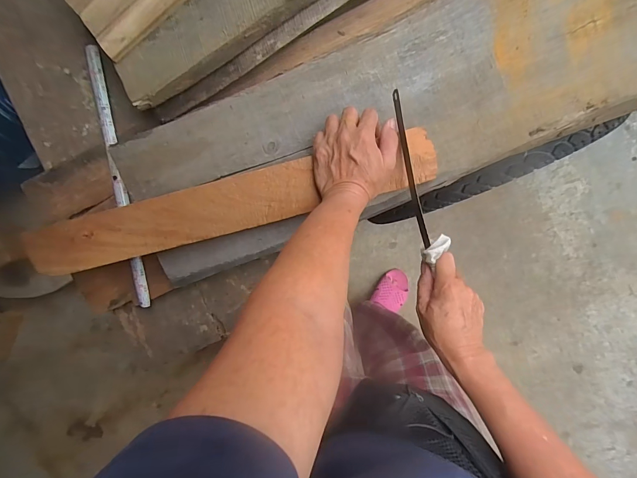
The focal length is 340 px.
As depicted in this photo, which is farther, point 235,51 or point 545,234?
point 545,234

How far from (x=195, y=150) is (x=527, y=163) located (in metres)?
0.51

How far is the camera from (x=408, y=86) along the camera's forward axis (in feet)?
1.45

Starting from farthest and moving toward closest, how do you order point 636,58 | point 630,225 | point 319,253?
1. point 630,225
2. point 636,58
3. point 319,253

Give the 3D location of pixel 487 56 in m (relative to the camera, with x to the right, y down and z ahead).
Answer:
(0.216, -0.232, 0.430)

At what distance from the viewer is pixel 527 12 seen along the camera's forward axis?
42.1 centimetres

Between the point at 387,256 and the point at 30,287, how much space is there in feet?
4.50

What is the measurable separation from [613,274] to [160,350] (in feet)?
4.29

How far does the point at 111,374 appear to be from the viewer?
1423mm

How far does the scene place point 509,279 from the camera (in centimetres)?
111.1

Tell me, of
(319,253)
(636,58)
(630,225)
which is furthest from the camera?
(630,225)

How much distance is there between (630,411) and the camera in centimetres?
113.0

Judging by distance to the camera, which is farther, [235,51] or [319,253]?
[235,51]

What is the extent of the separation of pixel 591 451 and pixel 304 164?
1.46m

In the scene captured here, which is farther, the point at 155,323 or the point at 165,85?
the point at 155,323

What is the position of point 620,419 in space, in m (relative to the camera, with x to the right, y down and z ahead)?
(1.017, 0.605, 1.136)

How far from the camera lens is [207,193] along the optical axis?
0.44m

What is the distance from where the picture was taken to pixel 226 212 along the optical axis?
450mm

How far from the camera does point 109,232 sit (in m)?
0.46

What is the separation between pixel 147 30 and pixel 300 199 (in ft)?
0.96

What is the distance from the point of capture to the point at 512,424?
329 millimetres

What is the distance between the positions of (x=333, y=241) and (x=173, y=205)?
0.27m

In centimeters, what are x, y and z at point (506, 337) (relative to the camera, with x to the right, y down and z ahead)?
(62.6, 32.9, 112.7)
